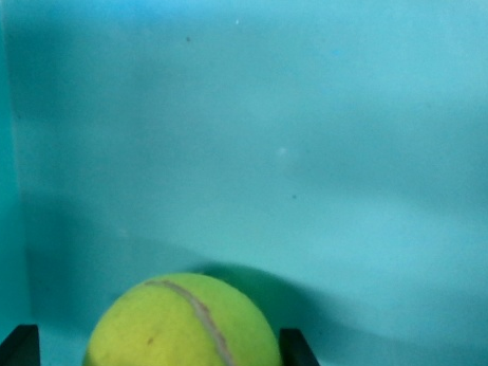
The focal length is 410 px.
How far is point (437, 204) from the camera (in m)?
0.118
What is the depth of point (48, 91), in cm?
14.8
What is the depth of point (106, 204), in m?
0.158
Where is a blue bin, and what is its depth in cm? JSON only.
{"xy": [282, 114], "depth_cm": 12.3}
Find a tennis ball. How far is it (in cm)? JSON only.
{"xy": [183, 365], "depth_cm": 12.0}
